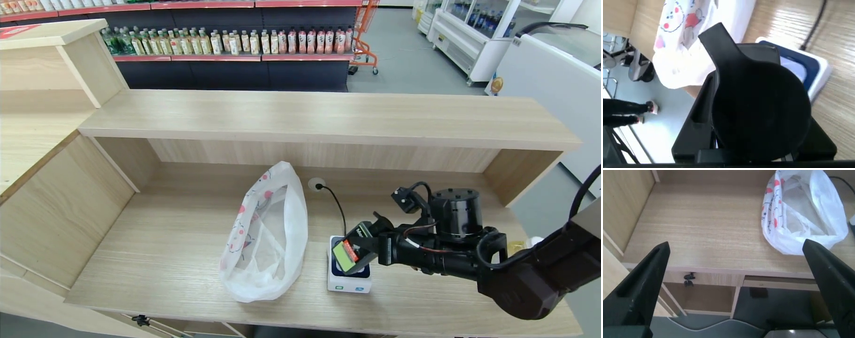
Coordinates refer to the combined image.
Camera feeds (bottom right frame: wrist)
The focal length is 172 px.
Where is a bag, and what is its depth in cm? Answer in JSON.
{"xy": [803, 206], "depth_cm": 52.0}
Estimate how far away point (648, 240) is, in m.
0.46
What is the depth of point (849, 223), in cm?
49.6
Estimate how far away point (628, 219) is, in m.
0.46
